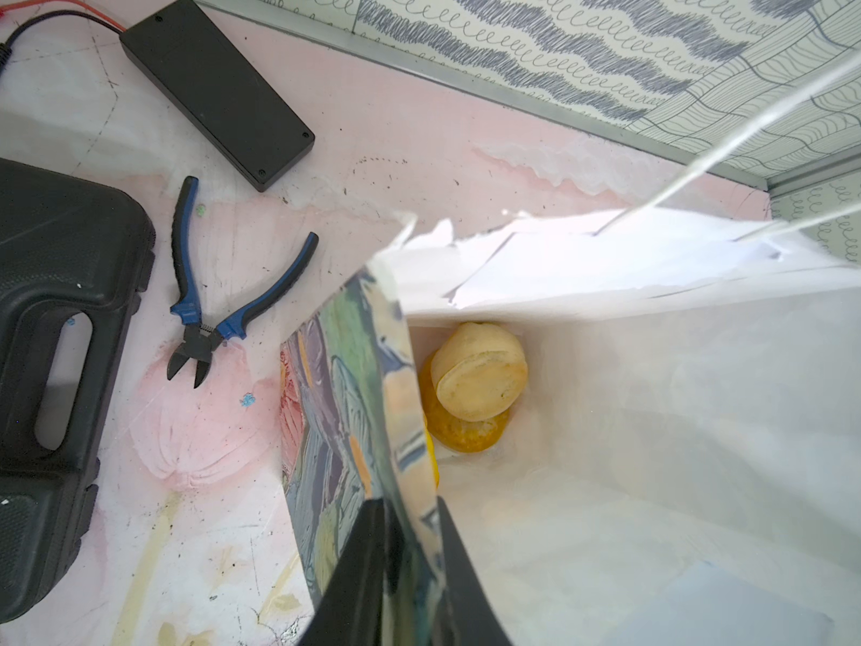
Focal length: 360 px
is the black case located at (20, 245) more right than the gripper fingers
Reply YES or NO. NO.
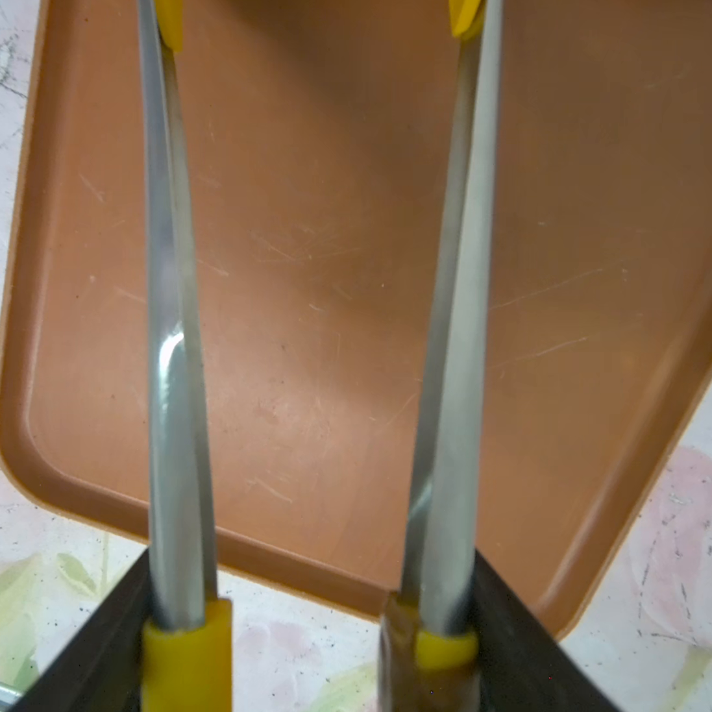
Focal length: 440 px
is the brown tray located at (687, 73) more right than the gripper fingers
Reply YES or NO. YES.
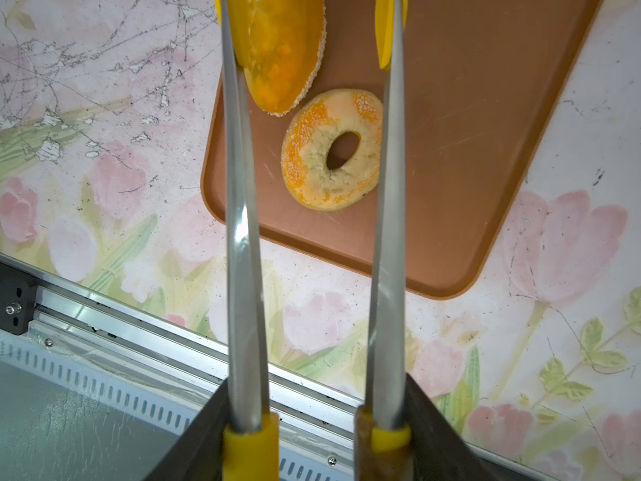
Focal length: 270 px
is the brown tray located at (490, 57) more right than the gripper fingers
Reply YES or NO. YES.
